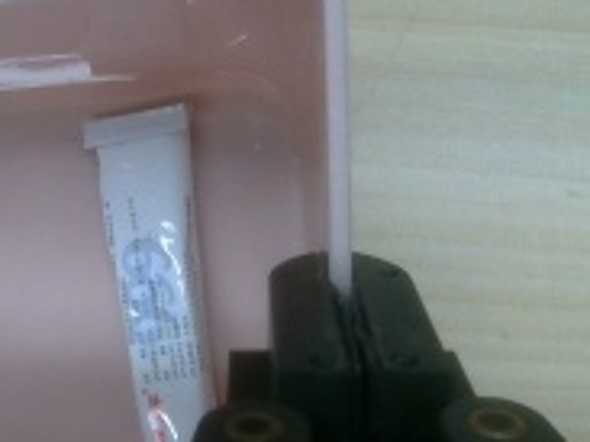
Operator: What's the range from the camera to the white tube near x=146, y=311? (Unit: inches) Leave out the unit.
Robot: 8.2
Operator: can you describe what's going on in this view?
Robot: a black gripper is closed around the edge of a pinkish plastic container. inside the container there's a white tube with printing on it, and to the right is a light wood-look surface.
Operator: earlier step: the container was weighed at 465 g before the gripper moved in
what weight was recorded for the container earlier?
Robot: it was recorded as 465 g.
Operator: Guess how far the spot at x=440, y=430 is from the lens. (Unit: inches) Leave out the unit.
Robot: 2.8
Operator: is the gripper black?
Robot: yes, the gripper is black.
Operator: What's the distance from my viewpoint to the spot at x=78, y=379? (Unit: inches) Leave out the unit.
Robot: 8.3
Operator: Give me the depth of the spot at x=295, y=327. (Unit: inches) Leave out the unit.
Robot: 3.5
